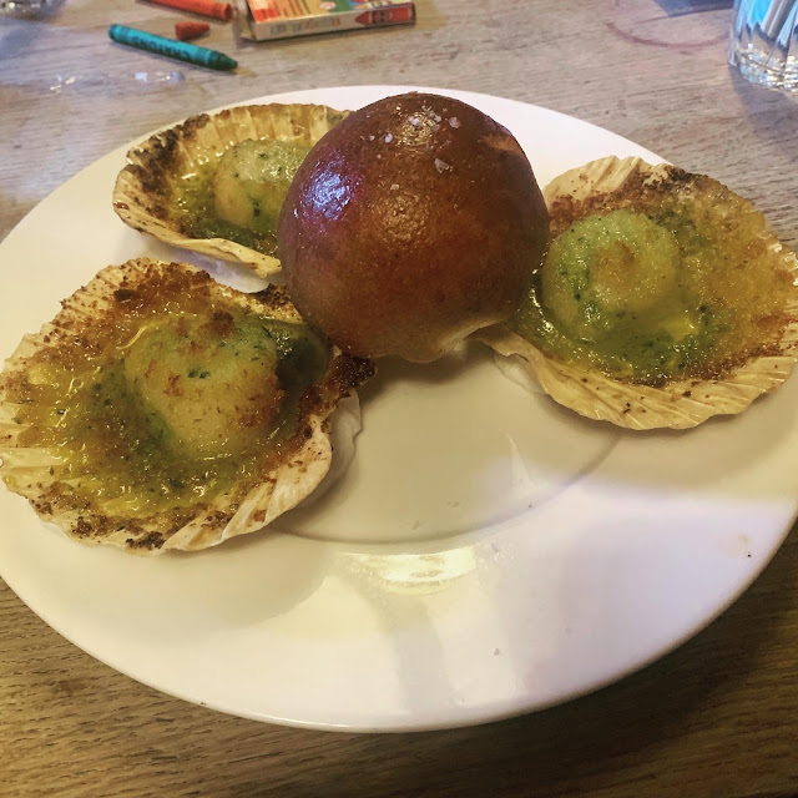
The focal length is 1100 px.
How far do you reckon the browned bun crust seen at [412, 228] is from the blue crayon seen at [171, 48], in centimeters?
approximately 26.1 centimeters
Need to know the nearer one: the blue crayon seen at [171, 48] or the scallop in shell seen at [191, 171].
the scallop in shell
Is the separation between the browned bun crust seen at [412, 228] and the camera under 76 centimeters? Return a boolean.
true
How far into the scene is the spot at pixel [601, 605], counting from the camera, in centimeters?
approximately 33.0 centimeters
